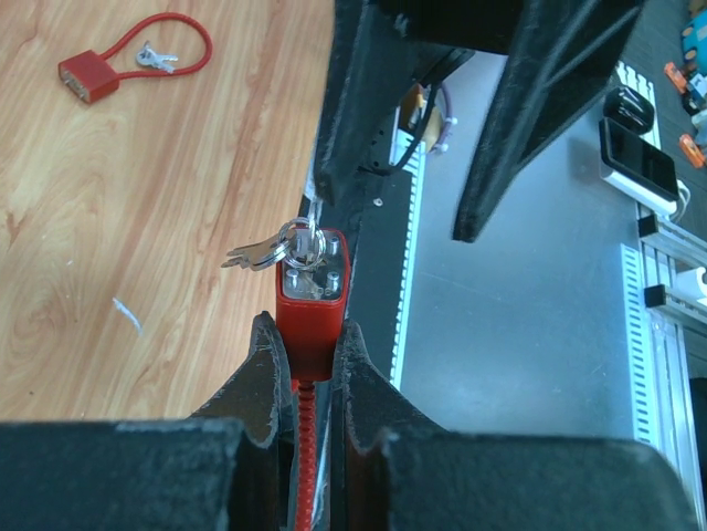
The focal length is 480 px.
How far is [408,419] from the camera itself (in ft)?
0.244

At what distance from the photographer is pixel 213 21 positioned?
44.8 cm

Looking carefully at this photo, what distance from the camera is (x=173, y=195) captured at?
381 millimetres

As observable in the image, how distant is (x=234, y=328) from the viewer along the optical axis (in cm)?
37.6

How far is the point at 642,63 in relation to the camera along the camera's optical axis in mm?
2858

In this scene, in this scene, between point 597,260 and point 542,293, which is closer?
point 542,293

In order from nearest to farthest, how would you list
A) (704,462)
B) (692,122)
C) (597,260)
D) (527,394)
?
(527,394), (597,260), (704,462), (692,122)

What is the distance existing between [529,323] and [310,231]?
48.1 centimetres

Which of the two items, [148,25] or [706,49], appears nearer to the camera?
[148,25]

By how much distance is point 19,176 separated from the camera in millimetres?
326

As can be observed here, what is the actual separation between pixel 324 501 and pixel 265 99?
447mm

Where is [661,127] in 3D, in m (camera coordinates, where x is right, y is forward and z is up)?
(1.684, 2.736, 0.756)

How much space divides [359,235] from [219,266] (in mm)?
140

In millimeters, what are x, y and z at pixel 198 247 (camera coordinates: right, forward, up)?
(-126, 379, 15)

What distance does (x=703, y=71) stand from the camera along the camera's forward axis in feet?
10.182

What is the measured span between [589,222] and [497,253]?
19.1cm

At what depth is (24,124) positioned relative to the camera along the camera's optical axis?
1.106 ft
